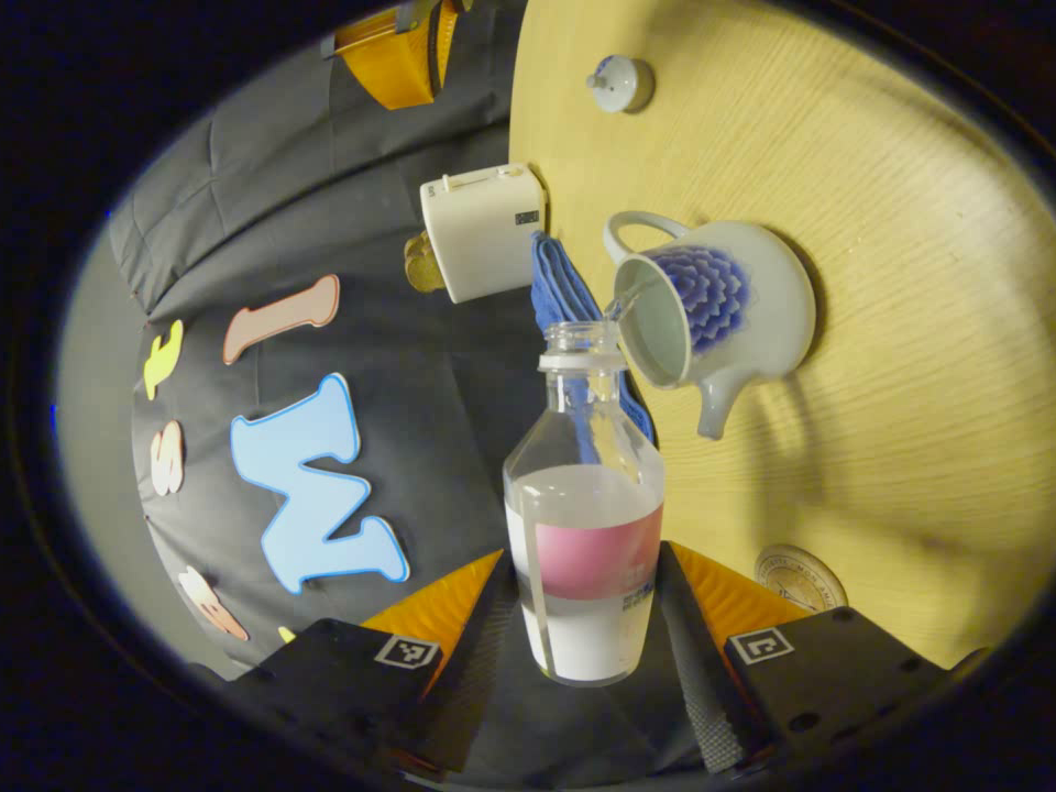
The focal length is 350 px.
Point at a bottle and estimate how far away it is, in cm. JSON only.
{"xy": [582, 471], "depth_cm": 10.1}
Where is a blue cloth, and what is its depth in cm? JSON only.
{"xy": [562, 300], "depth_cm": 39.0}
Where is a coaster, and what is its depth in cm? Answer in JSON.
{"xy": [792, 573], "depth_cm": 17.2}
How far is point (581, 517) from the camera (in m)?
0.096
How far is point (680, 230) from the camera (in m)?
0.163
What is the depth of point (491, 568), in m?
0.115
